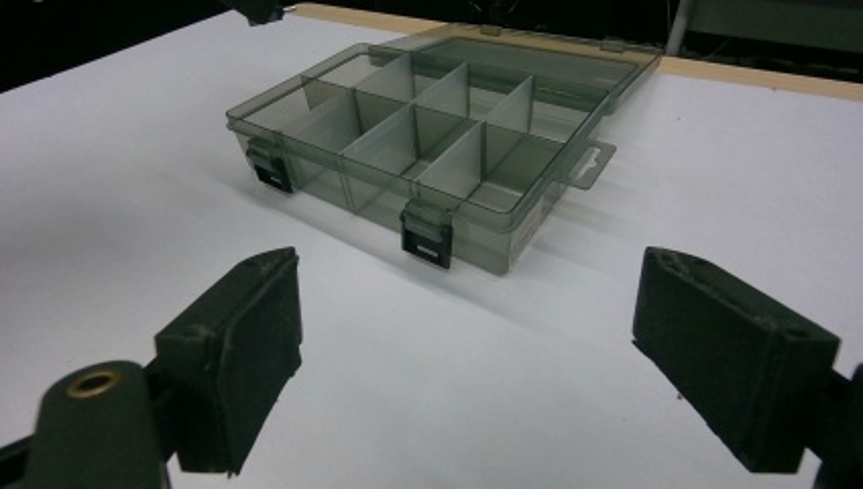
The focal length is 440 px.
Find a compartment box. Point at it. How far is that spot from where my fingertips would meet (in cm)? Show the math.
Where the fingertips would meet: pixel (465, 269), depth ≈ 11.2 cm
Compartment box: pixel (432, 127), depth ≈ 26.3 cm
Forward = object depth - fingertip depth = 26.3 - 11.2 = 15.1 cm
Right of the fingertips ≈ -0.8 cm
Down from the fingertips ≈ -7.6 cm
Distance = √(forward² + right² + down²) = √(15.1² + (-0.8)² + (-7.6)²) = 16.9 cm
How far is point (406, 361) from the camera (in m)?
0.18
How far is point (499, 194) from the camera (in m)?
0.26
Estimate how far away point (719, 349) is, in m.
0.07
